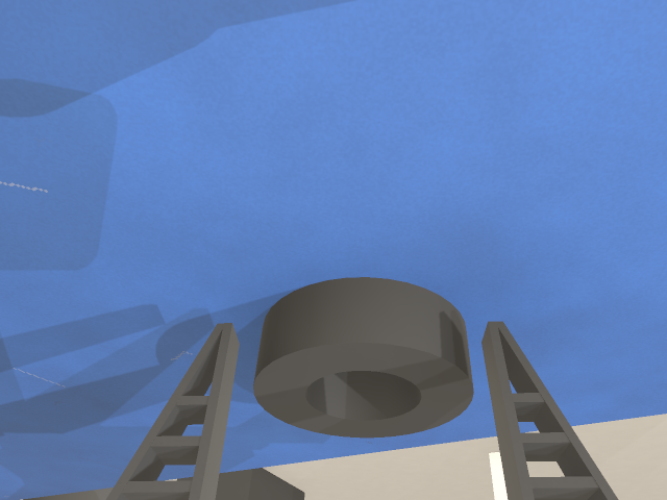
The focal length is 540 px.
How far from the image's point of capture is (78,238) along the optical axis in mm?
132

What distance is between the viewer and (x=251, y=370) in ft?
0.593

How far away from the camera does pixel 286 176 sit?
0.370 feet

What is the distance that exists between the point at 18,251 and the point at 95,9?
0.074 meters

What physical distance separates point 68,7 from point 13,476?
0.274 meters

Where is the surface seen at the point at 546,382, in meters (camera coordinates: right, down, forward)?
(0.072, 0.045, 0.179)

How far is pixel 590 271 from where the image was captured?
131 mm

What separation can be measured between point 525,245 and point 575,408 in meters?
0.101

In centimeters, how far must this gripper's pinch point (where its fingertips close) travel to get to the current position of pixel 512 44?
7.6

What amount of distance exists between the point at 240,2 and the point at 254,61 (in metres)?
0.010

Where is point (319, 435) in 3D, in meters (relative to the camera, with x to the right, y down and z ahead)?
(-0.006, 0.077, 0.224)

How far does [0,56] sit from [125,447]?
0.193 metres

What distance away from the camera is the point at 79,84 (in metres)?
0.099

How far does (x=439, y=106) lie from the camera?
0.097 meters

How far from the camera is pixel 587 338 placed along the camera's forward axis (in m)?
0.156

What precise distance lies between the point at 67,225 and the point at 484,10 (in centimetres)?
10.1

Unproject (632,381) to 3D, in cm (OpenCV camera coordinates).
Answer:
(10.0, 4.4, 17.5)

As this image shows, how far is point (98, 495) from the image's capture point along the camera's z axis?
381 millimetres

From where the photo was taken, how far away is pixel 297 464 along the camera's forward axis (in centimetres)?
260.6
